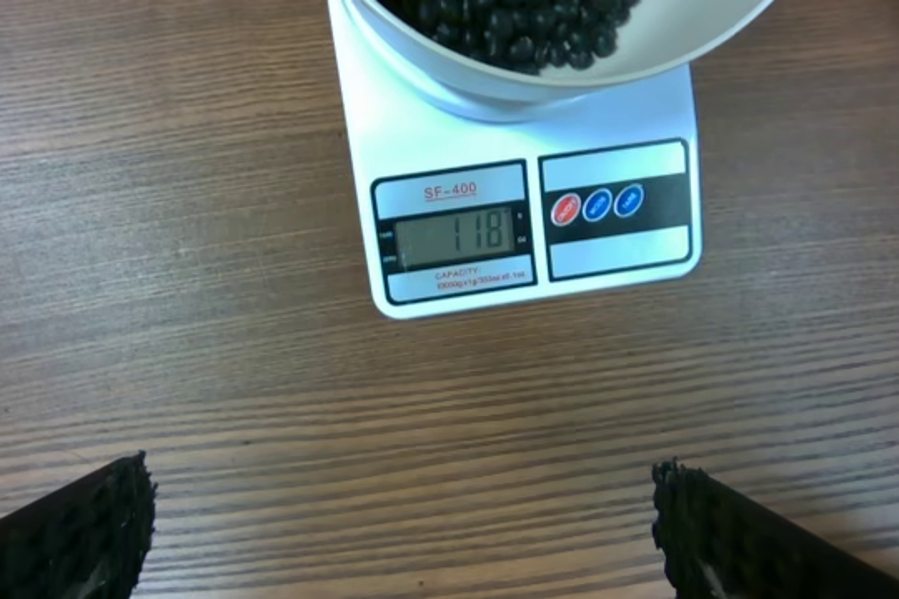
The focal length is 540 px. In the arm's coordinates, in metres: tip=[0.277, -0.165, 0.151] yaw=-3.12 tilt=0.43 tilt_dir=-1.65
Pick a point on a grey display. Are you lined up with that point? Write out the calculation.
Grey display: at (455, 238)
Spot straight below the gripper: (397, 361)
Gap right in the picture ≈ 0.024 m
Gap up in the picture ≈ 0.056 m
Picture right, in the arm's axes = (cos(yaw), sin(yaw)) = (cos(-3.12), sin(-3.12)) = (-1.000, -0.022)
Picture up, in the arm's axes = (-sin(yaw), cos(yaw)) = (0.022, -1.000)
Move = gap right × picture right + gap up × picture up = 0.024 × (-1.000, -0.022) + 0.056 × (0.022, -1.000) = (-0.023, -0.057) m
Goal = tip + move = (0.277, -0.165) + (-0.023, -0.057) = (0.254, -0.222) m
Distance to move = √((-0.023)² + (-0.057)²) = 0.061 m
Lined up (within 0.02 m)? 0.061 ≥ 0.02, so no
